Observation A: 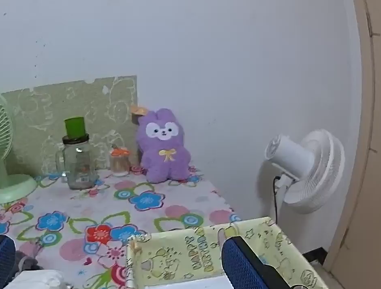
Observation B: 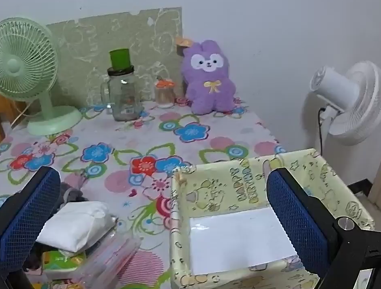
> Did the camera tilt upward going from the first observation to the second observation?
no
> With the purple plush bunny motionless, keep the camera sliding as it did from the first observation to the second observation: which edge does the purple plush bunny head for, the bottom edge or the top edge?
the top edge
